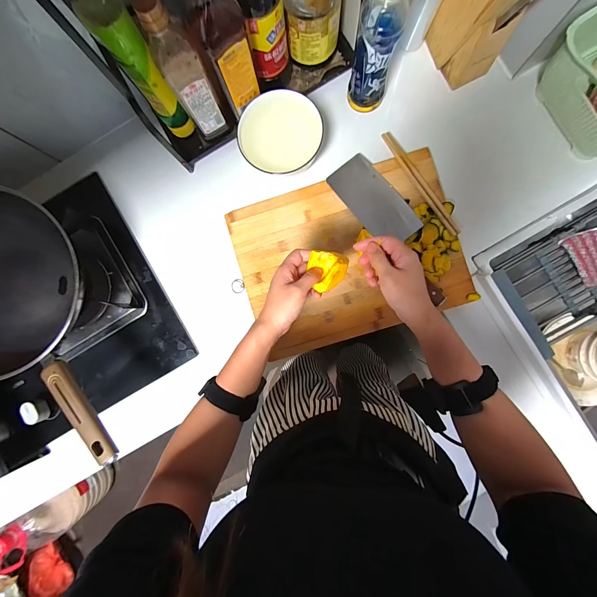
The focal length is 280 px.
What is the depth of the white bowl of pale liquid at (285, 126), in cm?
52.2
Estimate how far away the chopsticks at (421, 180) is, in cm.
52.6
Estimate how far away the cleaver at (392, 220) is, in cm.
51.9
